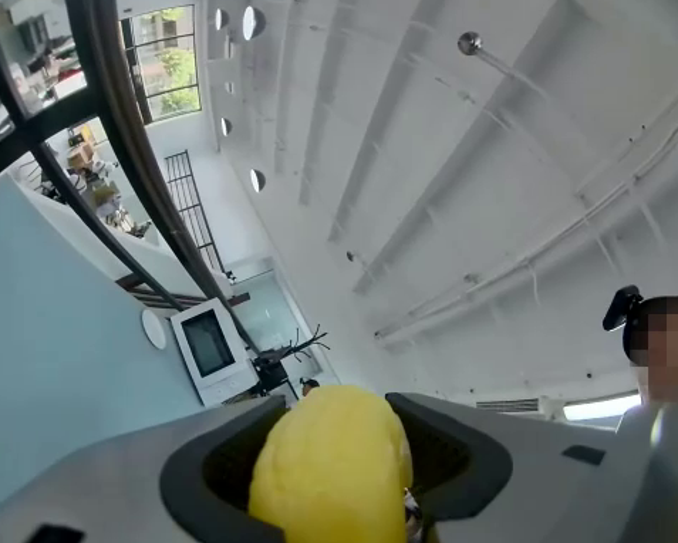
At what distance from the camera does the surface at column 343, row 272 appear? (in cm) 543 centimetres
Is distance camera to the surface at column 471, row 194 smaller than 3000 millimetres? yes
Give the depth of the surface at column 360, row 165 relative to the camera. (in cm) 367 centimetres
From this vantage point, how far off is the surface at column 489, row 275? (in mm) 2098 millimetres
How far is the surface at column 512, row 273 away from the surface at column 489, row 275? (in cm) 28 centimetres
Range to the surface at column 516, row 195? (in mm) 1774 millimetres
